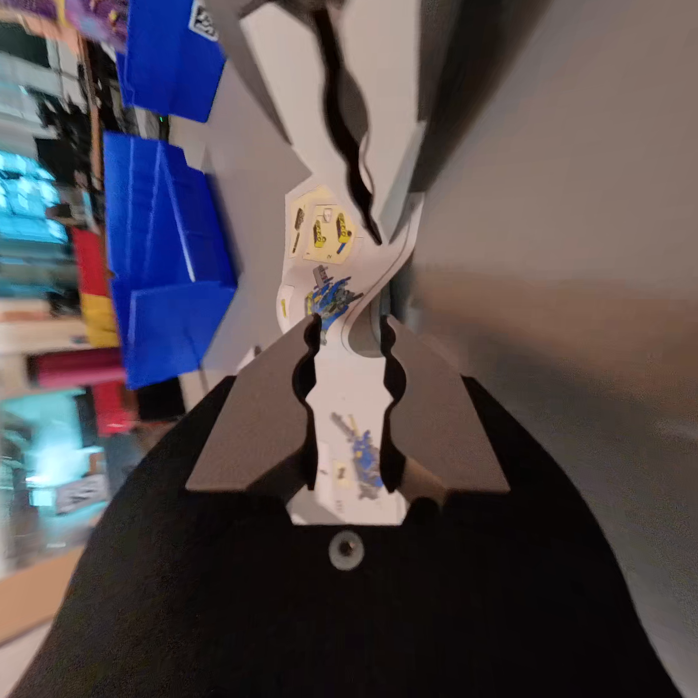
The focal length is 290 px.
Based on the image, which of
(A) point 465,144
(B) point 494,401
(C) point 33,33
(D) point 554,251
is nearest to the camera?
(B) point 494,401

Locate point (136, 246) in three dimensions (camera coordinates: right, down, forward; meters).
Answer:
(-0.342, -0.165, 0.471)

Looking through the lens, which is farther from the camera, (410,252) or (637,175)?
(410,252)

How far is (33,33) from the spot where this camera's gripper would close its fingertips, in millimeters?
7117

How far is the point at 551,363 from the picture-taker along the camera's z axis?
116mm

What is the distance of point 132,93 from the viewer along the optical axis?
1.248 ft

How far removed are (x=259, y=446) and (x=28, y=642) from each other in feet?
1.640

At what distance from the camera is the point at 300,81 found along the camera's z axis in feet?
0.366

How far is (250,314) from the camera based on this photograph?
1.074ft

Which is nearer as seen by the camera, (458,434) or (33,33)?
(458,434)

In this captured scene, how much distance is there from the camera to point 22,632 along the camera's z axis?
1.044 ft

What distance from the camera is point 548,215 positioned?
11.2cm

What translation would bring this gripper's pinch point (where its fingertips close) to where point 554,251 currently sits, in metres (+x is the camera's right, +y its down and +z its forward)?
(0.078, -0.023, -0.041)

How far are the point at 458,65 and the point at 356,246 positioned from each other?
0.093 metres

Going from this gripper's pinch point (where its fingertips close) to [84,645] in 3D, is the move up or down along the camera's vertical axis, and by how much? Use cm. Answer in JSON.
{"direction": "down", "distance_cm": 5.7}

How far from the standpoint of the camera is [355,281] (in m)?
0.172

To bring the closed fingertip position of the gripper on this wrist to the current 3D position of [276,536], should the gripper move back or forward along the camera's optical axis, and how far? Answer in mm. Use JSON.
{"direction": "back", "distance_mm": 101}

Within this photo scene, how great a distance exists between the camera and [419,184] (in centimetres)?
15.3

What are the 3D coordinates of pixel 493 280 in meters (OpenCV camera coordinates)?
(0.064, -0.030, 0.129)

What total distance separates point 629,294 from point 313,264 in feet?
0.555

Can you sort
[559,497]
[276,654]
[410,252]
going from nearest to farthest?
[276,654]
[559,497]
[410,252]

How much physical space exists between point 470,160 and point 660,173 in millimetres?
66

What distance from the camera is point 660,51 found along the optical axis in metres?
0.088

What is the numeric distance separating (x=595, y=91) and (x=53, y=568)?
1.952 feet

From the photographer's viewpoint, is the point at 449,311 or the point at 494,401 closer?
the point at 494,401

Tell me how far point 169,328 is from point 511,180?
0.376m

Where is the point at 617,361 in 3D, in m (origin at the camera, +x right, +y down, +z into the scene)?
(0.093, 0.004, 0.101)
